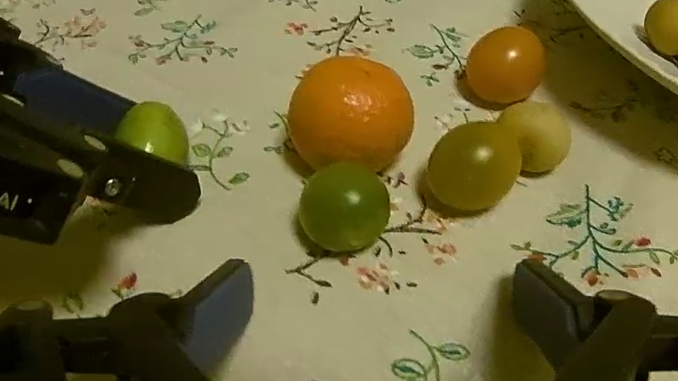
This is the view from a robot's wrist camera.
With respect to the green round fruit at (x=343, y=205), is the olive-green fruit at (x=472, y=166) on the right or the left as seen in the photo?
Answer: right
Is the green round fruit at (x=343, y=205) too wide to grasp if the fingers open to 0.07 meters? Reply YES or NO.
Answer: NO
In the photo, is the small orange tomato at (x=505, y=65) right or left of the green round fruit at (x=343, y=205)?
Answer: right
